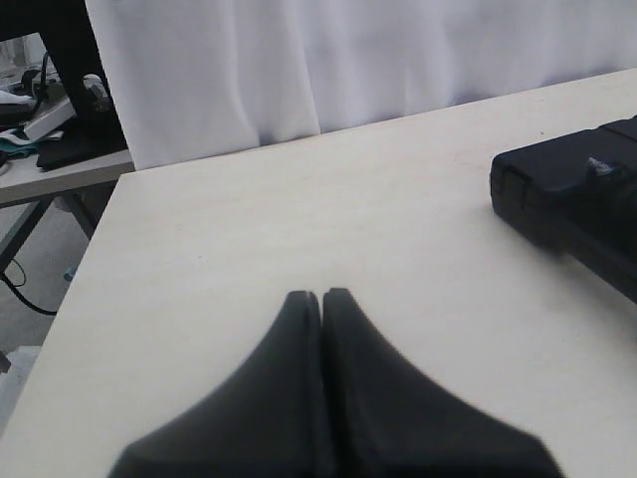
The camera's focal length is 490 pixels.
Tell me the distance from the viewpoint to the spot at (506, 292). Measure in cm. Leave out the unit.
37.2

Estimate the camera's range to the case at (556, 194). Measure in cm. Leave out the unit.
37.2

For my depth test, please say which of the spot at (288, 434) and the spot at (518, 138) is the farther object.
spot at (518, 138)

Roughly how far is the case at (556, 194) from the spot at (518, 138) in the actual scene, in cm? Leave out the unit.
22.4

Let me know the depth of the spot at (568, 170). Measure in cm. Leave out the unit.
38.9

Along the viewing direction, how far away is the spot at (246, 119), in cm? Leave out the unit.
66.4

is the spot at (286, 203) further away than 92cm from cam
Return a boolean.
False

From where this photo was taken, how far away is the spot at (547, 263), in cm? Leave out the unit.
39.1

